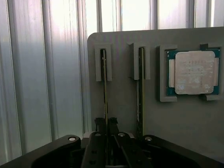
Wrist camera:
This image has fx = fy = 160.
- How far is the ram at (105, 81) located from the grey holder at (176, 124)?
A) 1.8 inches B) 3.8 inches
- B)
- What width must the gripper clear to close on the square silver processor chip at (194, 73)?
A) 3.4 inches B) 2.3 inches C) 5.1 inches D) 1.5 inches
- D)
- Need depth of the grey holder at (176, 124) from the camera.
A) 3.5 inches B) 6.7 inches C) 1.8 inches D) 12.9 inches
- B)
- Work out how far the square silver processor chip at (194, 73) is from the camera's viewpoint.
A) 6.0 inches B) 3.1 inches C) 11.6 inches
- A)
